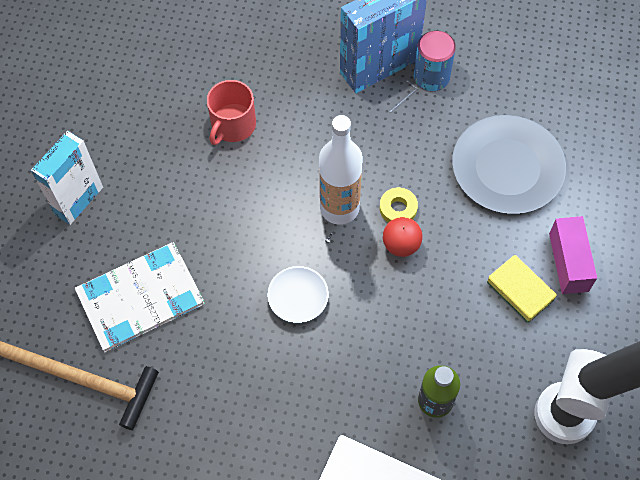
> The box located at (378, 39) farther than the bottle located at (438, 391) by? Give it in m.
The gap is 0.3 m.
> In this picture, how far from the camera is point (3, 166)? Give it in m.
Maybe 2.0 m.
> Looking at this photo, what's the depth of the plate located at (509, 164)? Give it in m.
I'd estimate 2.0 m.
